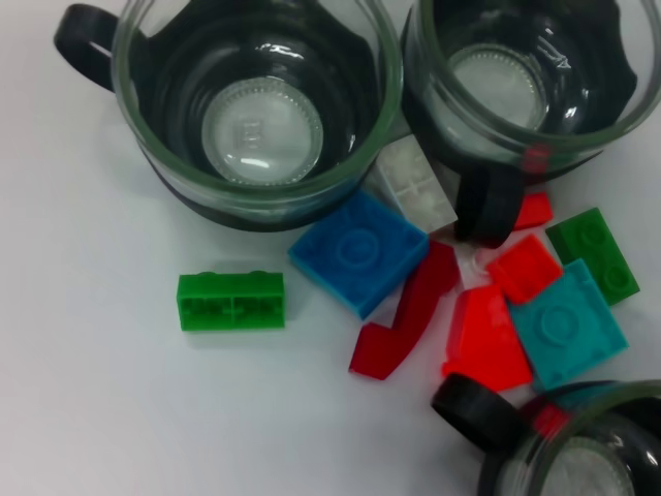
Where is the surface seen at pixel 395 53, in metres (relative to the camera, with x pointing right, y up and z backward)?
(0.016, 0.055, -0.174)

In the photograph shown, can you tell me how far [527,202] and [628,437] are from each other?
0.259ft

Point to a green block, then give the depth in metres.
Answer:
(229, 300), 0.190 metres

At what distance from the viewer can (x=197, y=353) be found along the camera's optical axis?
197mm

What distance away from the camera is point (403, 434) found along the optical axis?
0.653 ft

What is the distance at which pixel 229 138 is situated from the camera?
0.211 meters

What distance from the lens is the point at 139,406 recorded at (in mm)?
192

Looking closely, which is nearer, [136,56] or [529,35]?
[136,56]

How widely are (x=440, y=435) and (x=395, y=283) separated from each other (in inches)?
2.00

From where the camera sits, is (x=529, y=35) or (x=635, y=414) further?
(x=529, y=35)

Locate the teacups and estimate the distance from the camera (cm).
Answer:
(259, 115), 21.4 cm

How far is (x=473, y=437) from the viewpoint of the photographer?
0.191 metres

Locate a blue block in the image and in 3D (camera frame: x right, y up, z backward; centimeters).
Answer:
(358, 251), at (0.7, 0.0, -19.7)

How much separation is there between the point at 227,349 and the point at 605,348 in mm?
120

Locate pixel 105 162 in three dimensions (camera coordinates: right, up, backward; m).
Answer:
(-0.076, 0.029, -0.207)

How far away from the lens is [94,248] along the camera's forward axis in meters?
0.201

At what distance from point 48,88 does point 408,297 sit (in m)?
0.138

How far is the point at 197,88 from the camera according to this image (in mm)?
201

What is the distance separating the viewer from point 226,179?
207 mm
